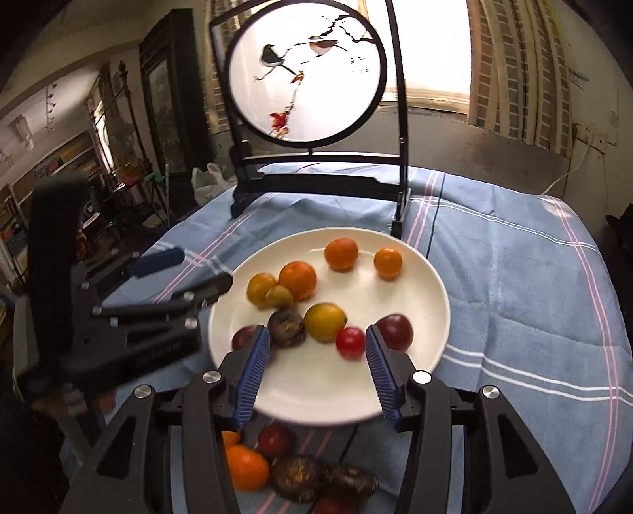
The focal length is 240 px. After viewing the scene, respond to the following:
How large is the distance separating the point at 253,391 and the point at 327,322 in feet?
0.468

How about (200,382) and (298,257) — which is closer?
(200,382)

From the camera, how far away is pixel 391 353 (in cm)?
9.4

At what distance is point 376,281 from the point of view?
0.954 ft

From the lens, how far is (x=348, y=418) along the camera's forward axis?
155 millimetres

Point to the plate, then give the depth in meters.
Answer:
(317, 392), 0.201 meters

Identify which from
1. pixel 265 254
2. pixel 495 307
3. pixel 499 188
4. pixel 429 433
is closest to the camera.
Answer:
pixel 429 433

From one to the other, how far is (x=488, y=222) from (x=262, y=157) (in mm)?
460

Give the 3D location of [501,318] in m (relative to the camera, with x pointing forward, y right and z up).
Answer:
(0.225, 0.217, -0.058)

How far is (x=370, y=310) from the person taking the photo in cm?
26.1

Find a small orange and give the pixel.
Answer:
(388, 261)

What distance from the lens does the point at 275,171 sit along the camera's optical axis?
63.5cm

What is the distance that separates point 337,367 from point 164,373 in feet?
0.667

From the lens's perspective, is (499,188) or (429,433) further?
(499,188)

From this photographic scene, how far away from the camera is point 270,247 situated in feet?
1.081

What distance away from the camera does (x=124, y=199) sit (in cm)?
257.4

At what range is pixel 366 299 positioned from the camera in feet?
0.898

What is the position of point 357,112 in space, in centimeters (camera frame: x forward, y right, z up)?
(33.0, 6.4, 25.4)

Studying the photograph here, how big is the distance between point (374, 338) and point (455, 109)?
3.356 ft
